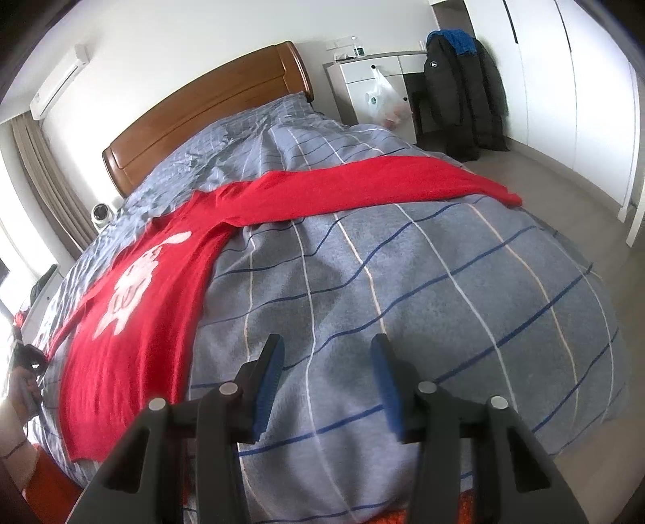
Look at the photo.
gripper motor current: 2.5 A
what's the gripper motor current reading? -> 2.5 A
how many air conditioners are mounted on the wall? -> There is one air conditioner on the wall.
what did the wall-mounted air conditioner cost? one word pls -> Unknown
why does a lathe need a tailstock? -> It supports the free end of a long workpiece so it doesn't flex or wobble while being cut.
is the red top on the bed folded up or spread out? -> spread out, sleeve extended
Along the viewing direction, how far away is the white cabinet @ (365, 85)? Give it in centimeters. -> 118.8
